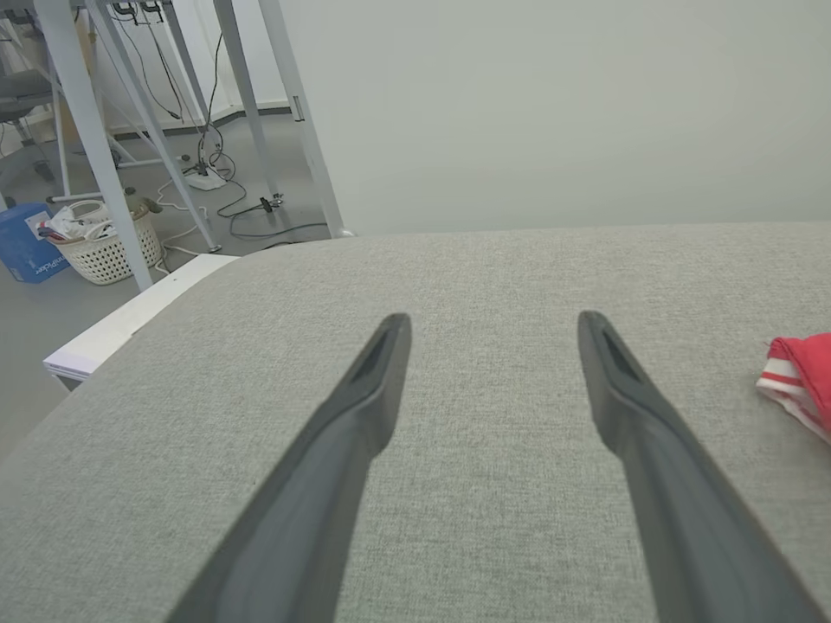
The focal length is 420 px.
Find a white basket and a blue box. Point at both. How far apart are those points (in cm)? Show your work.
White basket: pixel (106, 242), depth ~ 112.6 cm
Blue box: pixel (15, 242), depth ~ 119.1 cm
Offset across the image ~ 36.1 cm
Depth offset = 119.1 - 112.6 = 6.5 cm
Distance = sqrt(offset across the image**2 + depth offset**2) = sqrt(36.1**2 + 6.5**2) = 36.7 cm
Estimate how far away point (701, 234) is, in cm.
37.2
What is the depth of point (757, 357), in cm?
23.5
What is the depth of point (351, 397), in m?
0.077
